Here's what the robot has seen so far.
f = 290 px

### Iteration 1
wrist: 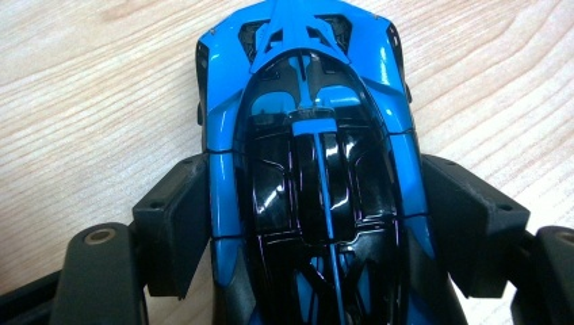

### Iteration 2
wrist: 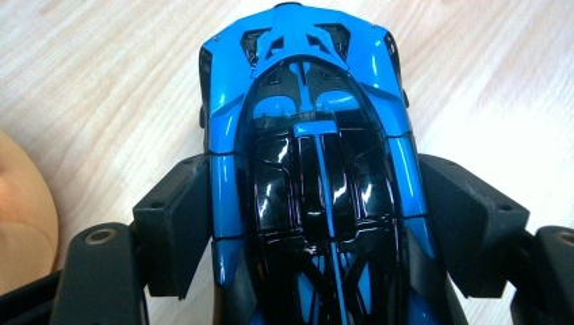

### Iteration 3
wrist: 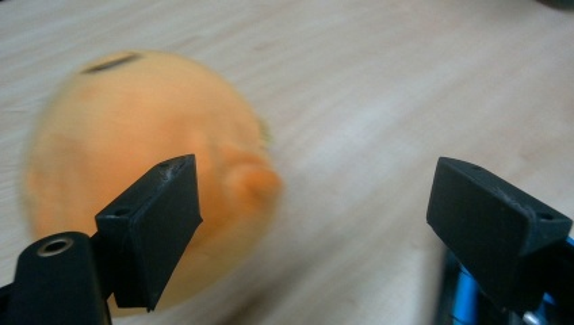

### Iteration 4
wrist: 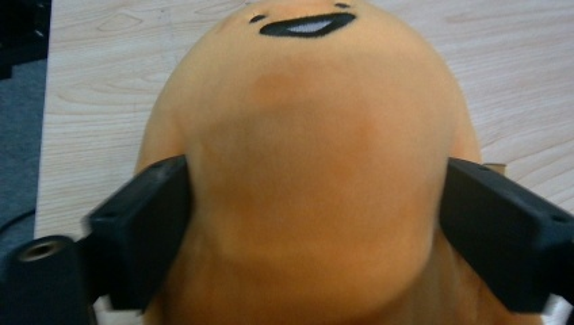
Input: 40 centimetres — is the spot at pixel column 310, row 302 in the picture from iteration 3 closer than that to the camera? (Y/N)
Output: Y
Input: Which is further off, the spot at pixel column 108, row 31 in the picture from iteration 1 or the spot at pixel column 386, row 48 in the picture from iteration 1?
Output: The spot at pixel column 108, row 31 in the picture from iteration 1

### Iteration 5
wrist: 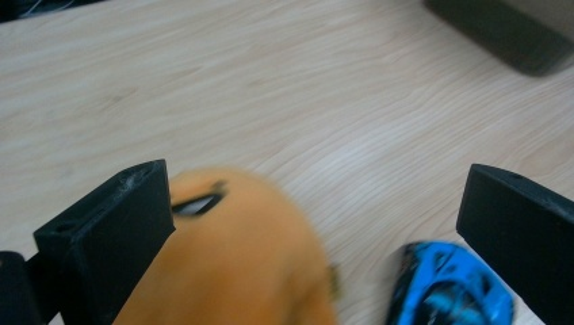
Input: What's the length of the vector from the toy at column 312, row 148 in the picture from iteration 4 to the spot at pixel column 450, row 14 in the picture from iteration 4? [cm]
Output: 18.6 centimetres

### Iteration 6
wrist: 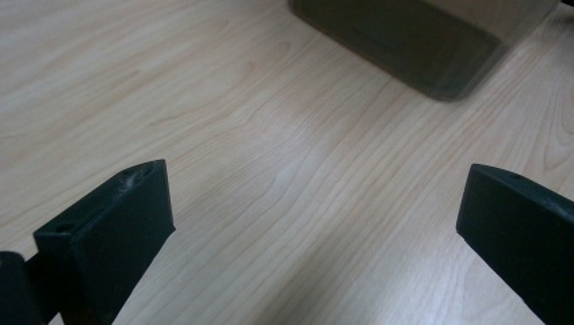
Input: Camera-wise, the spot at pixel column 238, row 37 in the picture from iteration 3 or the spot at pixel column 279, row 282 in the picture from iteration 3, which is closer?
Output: The spot at pixel column 279, row 282 in the picture from iteration 3
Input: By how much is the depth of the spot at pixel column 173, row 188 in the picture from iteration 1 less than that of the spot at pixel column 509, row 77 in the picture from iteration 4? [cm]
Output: 11.2 centimetres
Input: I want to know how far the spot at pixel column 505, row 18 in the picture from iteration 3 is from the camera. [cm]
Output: 30.5 centimetres
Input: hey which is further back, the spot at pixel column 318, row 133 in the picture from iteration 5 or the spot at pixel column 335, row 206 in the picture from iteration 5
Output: The spot at pixel column 318, row 133 in the picture from iteration 5
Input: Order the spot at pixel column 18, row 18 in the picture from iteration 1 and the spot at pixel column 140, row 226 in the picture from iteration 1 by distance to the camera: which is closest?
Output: The spot at pixel column 140, row 226 in the picture from iteration 1
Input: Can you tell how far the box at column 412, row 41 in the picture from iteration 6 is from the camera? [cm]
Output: 27.5 centimetres
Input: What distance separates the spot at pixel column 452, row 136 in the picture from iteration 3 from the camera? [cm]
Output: 23.5 centimetres
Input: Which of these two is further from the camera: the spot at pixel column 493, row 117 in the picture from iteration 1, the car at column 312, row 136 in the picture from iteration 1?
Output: The spot at pixel column 493, row 117 in the picture from iteration 1
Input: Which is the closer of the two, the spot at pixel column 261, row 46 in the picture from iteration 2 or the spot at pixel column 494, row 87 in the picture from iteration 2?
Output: The spot at pixel column 261, row 46 in the picture from iteration 2
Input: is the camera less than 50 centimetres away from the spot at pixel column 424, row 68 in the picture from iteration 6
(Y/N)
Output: Y
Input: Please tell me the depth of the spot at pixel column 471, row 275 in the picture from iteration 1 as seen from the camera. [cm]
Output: 6.8 centimetres
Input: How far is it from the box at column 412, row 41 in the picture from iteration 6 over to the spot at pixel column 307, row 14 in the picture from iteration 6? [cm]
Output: 10.4 centimetres
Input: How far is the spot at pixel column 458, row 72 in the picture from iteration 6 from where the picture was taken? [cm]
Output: 25.4 centimetres
